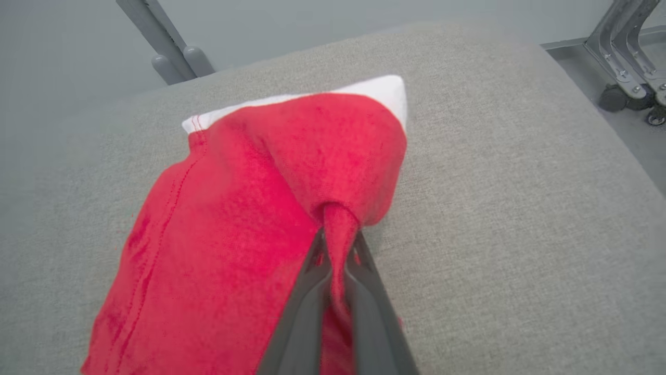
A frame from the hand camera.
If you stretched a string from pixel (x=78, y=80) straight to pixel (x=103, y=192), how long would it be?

roughly 53.2 cm

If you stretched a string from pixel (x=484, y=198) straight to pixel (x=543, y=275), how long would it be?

roughly 5.5 cm

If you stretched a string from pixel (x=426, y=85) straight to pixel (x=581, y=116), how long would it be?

roughly 11.8 cm

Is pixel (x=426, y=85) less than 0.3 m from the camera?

yes

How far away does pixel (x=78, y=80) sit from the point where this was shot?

roughly 52.0 cm

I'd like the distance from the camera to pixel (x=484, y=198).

roughly 16.6 cm

